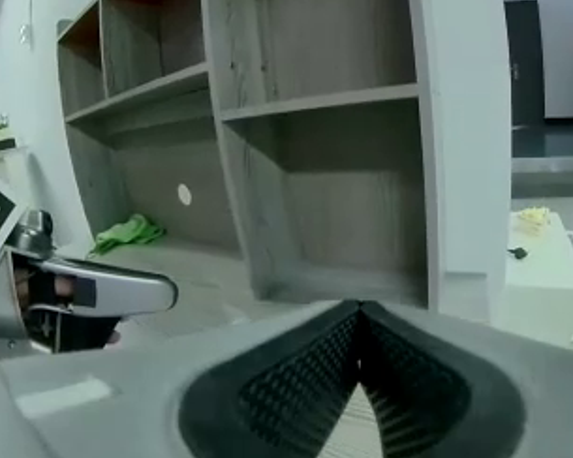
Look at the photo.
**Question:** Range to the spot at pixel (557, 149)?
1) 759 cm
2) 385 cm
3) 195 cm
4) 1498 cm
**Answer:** 3

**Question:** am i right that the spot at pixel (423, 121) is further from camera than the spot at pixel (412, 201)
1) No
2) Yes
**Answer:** 1

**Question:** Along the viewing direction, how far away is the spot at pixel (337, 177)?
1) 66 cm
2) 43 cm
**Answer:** 2

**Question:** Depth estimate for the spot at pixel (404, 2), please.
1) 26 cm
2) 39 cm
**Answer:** 1

